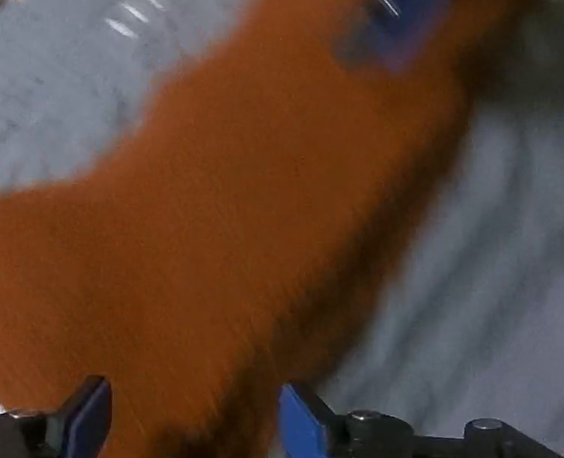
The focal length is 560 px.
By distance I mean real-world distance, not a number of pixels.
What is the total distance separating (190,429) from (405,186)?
124 millimetres

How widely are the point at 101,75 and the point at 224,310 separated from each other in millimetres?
360

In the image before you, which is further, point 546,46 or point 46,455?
point 546,46

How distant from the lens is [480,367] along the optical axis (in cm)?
17.8

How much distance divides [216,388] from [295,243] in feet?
0.21

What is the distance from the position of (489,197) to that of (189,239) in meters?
0.12

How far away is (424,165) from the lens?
0.746 feet

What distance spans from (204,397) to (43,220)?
0.401 feet

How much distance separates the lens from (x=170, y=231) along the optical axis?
0.773 feet

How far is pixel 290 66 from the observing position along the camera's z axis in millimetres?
287

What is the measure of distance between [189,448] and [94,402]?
6.7 centimetres

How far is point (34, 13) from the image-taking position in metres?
0.90

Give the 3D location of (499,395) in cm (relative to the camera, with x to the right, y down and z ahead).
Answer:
(7.3, 5.3, 16.9)

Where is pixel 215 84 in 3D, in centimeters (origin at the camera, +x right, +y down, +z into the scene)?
(-3.5, -8.0, 30.3)

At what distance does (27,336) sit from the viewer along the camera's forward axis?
0.674 feet

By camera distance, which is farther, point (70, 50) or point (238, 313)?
point (70, 50)

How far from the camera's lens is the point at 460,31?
0.25m

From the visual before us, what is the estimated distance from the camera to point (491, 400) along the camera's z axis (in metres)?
0.17

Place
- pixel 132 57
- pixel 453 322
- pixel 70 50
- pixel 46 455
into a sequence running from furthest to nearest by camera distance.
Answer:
pixel 70 50 → pixel 132 57 → pixel 453 322 → pixel 46 455

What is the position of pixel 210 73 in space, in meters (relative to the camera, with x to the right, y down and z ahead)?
(-0.040, -0.090, 0.315)

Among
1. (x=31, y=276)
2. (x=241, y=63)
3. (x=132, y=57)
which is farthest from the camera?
(x=132, y=57)

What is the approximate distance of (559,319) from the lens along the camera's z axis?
17.5cm
